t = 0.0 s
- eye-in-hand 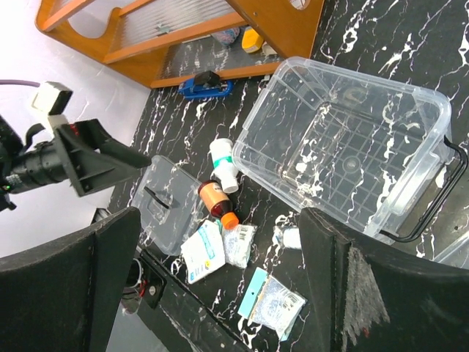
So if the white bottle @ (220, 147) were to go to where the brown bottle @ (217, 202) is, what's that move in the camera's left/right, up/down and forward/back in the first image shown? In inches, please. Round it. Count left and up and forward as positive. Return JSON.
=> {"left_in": 0, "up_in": -4, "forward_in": -1}
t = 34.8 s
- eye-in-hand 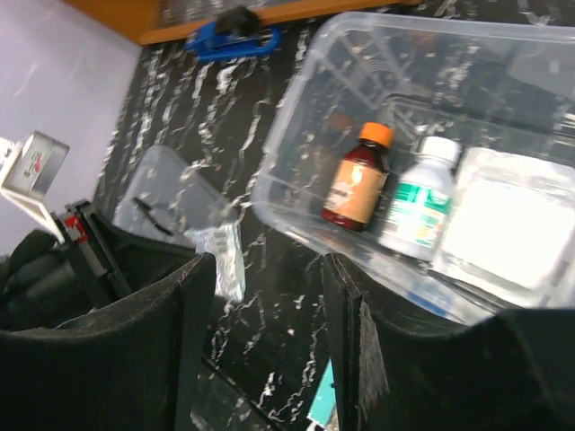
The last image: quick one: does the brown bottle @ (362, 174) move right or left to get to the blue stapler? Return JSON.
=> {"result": "left"}
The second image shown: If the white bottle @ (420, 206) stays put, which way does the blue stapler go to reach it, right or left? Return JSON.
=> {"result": "right"}
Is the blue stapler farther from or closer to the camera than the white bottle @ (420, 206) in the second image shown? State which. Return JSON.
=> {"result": "farther"}
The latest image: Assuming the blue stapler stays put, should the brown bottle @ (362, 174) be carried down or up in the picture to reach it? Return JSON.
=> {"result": "up"}
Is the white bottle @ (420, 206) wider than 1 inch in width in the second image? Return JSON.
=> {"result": true}
